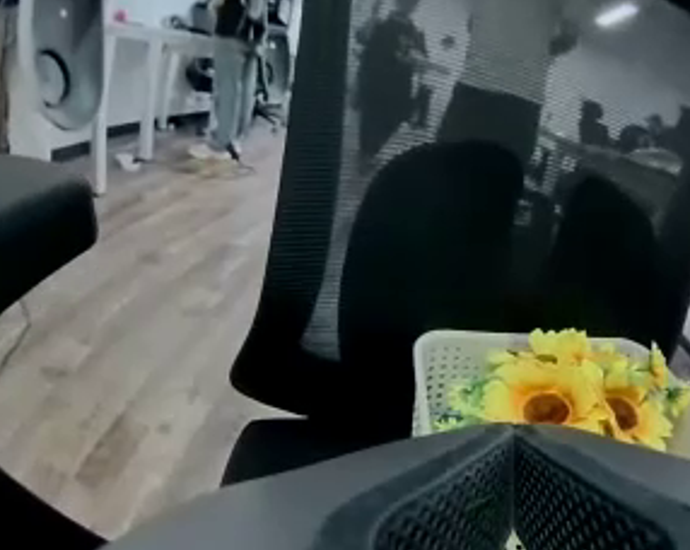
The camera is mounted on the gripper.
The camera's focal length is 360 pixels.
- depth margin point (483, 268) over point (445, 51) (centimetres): 5
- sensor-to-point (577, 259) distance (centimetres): 30
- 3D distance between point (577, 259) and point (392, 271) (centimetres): 18
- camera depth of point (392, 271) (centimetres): 31
